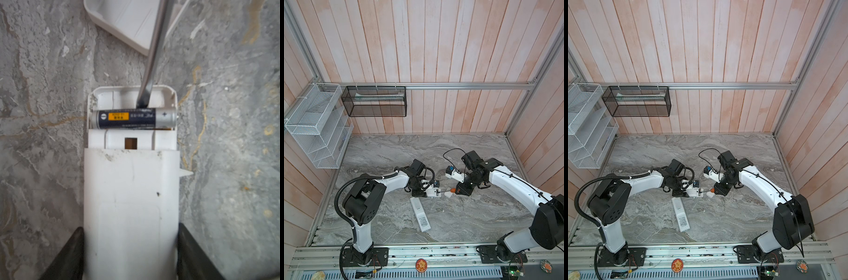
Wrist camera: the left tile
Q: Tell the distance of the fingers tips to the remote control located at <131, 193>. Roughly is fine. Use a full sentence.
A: Measured at the fingertips, my distance to the remote control located at <131, 193> is 3 cm.
